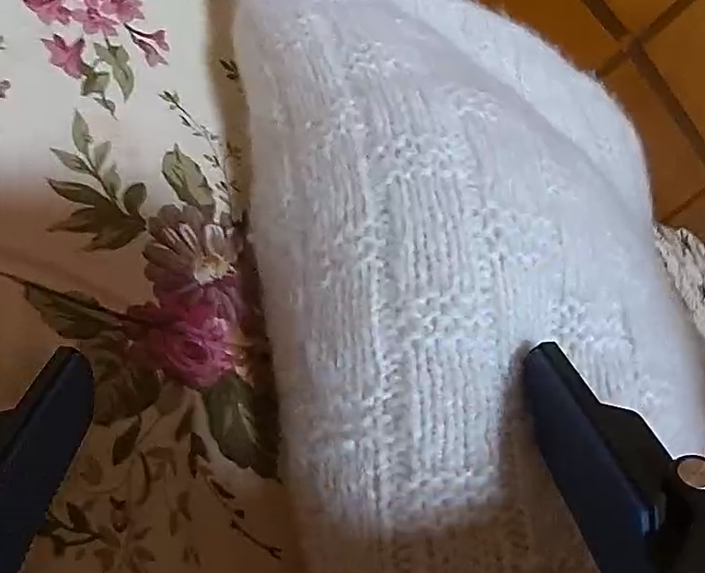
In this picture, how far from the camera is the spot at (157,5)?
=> It's about 19.1 cm away.
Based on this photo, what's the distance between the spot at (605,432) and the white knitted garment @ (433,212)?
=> About 5.8 cm.
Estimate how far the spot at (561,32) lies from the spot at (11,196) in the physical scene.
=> It comes to 59.4 cm.
